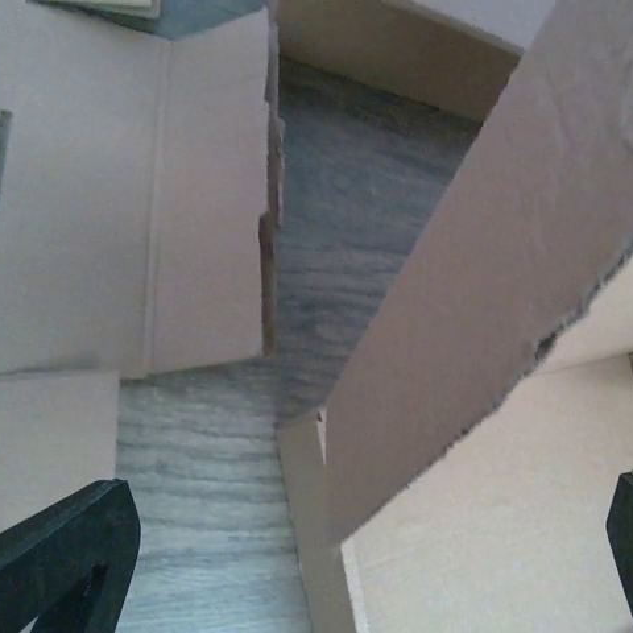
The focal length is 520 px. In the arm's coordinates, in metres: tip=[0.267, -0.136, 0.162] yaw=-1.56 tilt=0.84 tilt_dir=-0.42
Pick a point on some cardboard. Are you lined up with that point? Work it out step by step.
Cardboard: at (118, 257)
Where the gripper would land if lowered straight down: (228, 498)
Gap right in the picture ≈ -0.057 m
Gap up in the picture ≈ 0.103 m
Picture right, in the arm's axes = (cos(yaw), sin(yaw)) = (cos(-1.56), sin(-1.56)) = (0.011, -1.000)
Picture up, in the arm's axes = (-sin(yaw), cos(yaw)) = (1.000, 0.011)
Move = gap right × picture right + gap up × picture up = -0.057 × (0.011, -1.000) + 0.103 × (1.000, 0.011) = (0.102, 0.058) m
Target = tip + move = (0.267, -0.136) + (0.102, 0.058) = (0.369, -0.078) m
Length of the move = √(0.102² + 0.058²) = 0.117 m
Lined up (within 0.02 m)? 0.117 ≥ 0.02, so no
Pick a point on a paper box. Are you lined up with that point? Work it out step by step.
Paper box: at (466, 526)
Where the gripper would land if lowered straight down: (228, 498)
Gap right in the picture ≈ 0.125 m
Gap up in the picture ≈ -0.017 m
Picture right, in the arm's axes = (cos(yaw), sin(yaw)) = (cos(-1.56), sin(-1.56)) = (0.011, -1.000)
Picture up, in the arm's axes = (-sin(yaw), cos(yaw)) = (1.000, 0.011)
Move = gap right × picture right + gap up × picture up = 0.125 × (0.011, -1.000) + (-0.017) × (1.000, 0.011) = (-0.016, -0.125) m
Target = tip + move = (0.267, -0.136) + (-0.016, -0.125) = (0.251, -0.261) m
Length of the move = √((-0.016)² + (-0.125)²) = 0.126 m
Lined up (within 0.02 m)? 0.126 ≥ 0.02, so no
